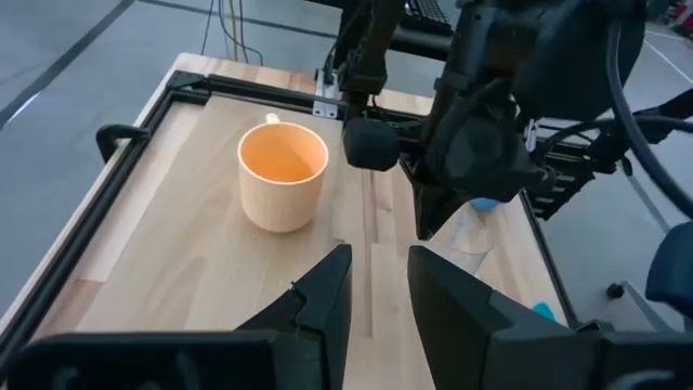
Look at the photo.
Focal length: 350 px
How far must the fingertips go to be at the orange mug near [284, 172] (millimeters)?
287
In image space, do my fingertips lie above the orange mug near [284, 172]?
no
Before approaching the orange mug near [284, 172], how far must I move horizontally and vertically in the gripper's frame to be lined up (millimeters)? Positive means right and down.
[-82, 48]
